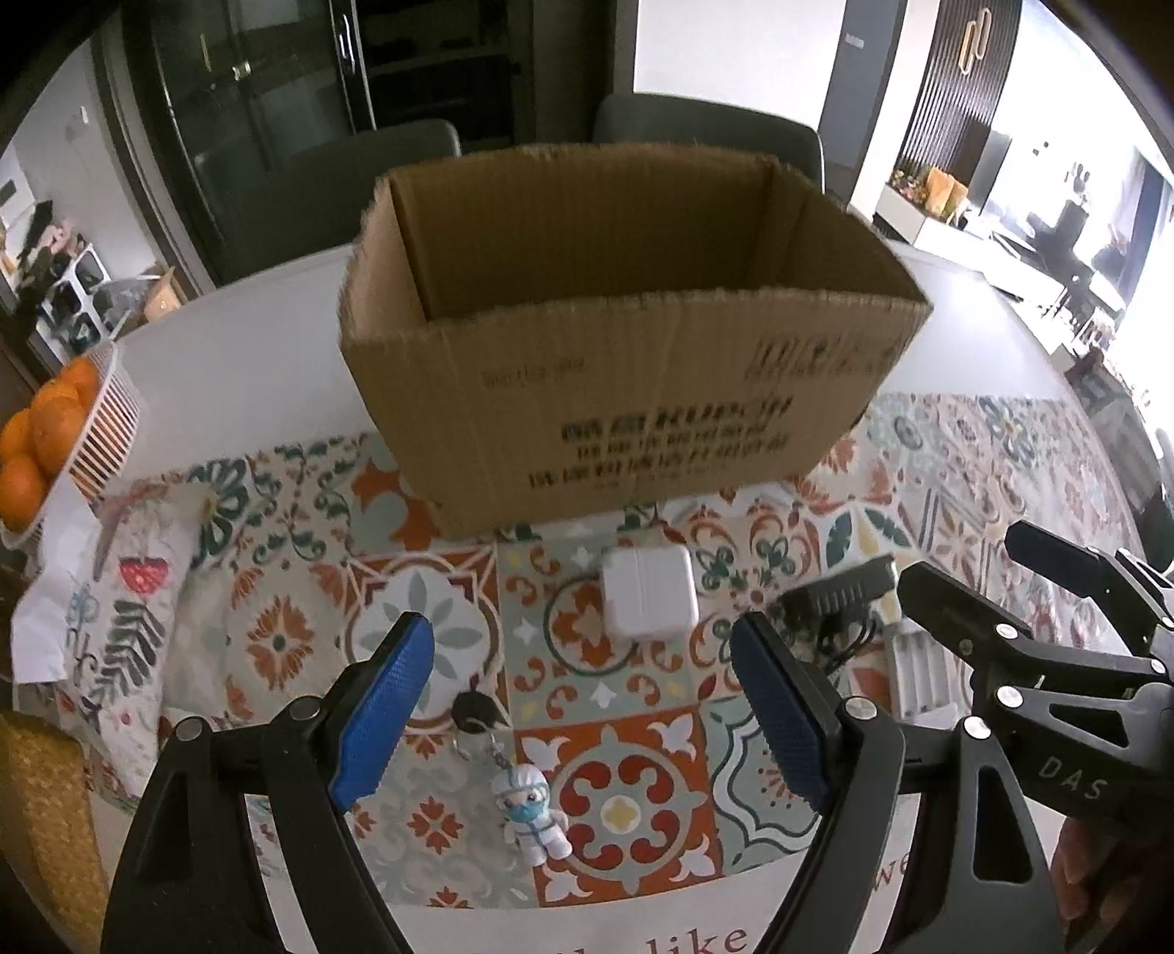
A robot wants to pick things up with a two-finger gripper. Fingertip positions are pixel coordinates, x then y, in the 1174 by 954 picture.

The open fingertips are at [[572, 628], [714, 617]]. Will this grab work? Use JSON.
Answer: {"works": true}

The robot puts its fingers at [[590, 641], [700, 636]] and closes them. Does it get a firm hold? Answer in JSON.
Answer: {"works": true}

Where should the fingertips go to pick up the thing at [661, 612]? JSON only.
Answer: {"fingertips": [[577, 620], [708, 608]]}

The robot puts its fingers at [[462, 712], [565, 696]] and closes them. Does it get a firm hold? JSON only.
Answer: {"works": false, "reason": "misses"}

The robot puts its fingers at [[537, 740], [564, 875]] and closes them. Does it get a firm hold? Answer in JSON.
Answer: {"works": true}

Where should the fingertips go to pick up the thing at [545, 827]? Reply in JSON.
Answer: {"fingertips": [[481, 810], [587, 795]]}

